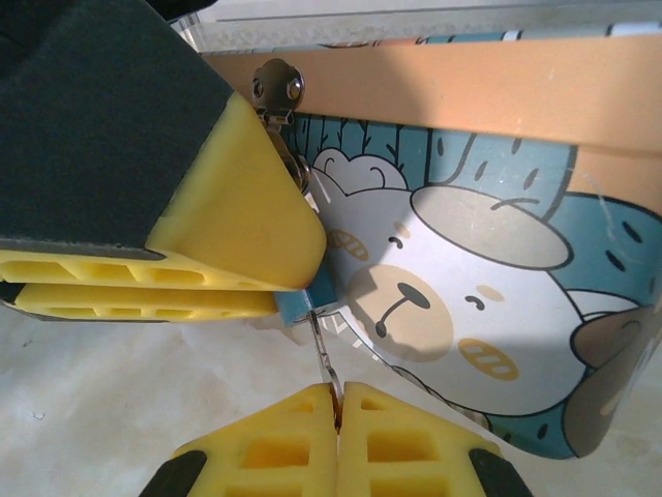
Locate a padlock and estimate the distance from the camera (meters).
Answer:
(298,301), 0.094 m
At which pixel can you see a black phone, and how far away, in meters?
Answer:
The camera can't see the black phone from here.
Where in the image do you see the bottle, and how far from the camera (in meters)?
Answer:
I can't tell, because I don't see any bottle.
